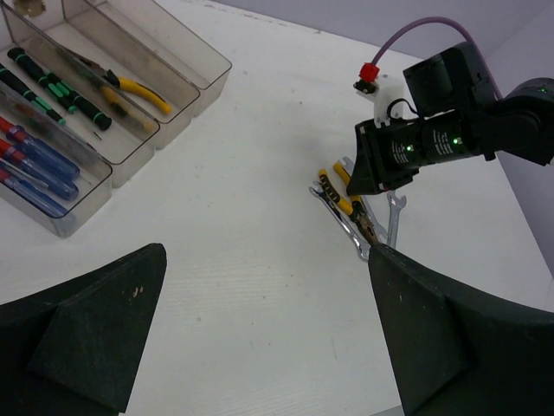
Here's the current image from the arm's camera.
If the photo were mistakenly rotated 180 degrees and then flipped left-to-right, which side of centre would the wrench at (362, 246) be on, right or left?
right
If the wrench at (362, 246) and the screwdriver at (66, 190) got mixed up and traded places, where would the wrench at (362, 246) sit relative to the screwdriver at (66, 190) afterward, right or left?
left
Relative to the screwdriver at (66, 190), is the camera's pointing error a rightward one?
yes
